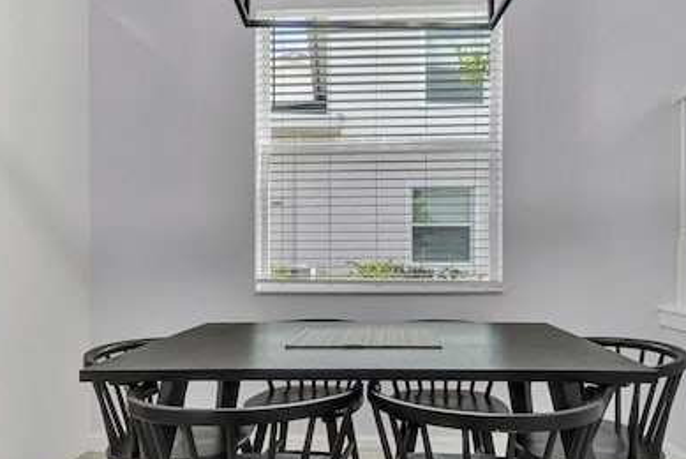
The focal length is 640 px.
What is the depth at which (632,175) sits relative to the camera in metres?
3.40

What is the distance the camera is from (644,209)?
339 cm

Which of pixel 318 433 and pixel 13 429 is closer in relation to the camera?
pixel 13 429

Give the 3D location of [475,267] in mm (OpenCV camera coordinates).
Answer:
(740, 214, 3520)

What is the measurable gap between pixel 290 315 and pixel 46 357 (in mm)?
1230

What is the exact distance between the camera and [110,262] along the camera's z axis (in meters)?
3.65

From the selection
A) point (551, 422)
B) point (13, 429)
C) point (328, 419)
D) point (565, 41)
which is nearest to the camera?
point (551, 422)

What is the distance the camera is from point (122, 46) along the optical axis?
12.1ft

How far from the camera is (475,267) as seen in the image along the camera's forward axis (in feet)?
11.5

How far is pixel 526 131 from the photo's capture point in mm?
3465

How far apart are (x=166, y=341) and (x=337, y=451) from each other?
903mm

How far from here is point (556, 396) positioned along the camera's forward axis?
1746mm

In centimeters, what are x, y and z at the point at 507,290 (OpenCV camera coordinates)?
(90, 33, 344)

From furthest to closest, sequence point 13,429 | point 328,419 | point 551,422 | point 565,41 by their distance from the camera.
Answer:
point 565,41, point 13,429, point 328,419, point 551,422

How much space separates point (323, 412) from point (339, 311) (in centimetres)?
208

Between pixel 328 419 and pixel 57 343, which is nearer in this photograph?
pixel 328 419

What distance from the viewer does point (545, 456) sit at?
133 cm

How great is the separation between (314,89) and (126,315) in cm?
165

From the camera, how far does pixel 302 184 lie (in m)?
3.62

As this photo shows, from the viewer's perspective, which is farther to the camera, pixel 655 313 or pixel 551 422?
pixel 655 313

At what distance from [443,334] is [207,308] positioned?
168 cm

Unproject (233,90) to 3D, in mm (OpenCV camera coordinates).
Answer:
(-601, -763, 3628)

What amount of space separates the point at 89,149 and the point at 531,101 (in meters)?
2.46
